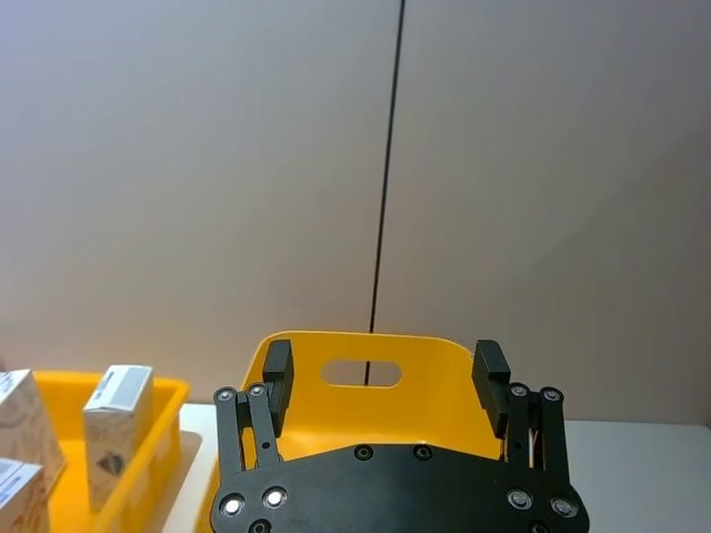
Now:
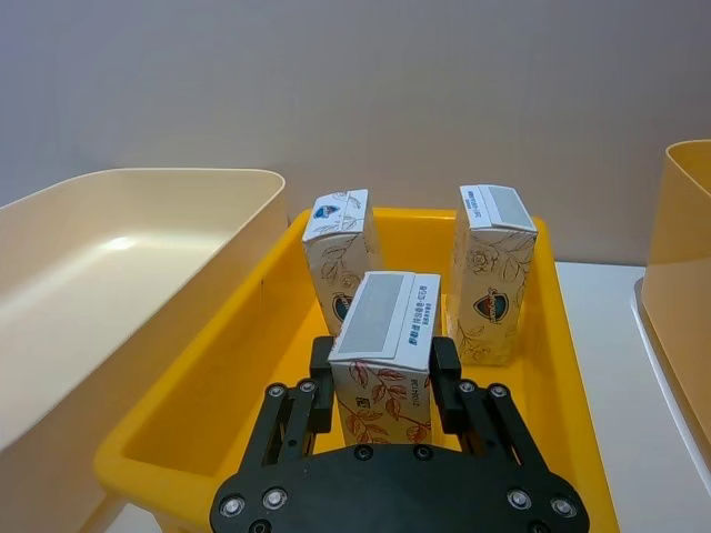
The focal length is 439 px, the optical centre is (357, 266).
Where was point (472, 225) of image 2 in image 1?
[87, 407]
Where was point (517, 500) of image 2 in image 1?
on the gripper
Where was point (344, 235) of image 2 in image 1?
out of view
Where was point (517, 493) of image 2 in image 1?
on the gripper
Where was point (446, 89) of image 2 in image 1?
[136, 278]
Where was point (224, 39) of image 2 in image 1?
out of view
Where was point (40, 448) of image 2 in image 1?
out of view
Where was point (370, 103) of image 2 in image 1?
[77, 282]
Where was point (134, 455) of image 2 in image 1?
out of view
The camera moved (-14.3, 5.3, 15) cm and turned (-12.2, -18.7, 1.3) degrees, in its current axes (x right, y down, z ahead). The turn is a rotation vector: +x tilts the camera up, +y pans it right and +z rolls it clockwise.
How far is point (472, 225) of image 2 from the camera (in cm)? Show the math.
In image 1: (87, 407)
Lens distortion: small
Corrected for the turn = (87, 407) rotated by (12.2, 18.7, -1.3) degrees = (265, 301)
Shift in x = 265 - 472 = -207 px
Pixels from centre = 265 - 357 = -92 px
Depth = (focal length * move right - pixels from centre * move ahead) / shift = (439 * (-14.3) - (-92) * 15) / (-207) = (-6277.7 - (-1380)) / (-207) = -4897.7 / (-207) = 23.7 cm
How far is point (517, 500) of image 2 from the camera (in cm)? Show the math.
In image 1: it moves with the camera, so can't triangulate
Depth: about 10.8 cm
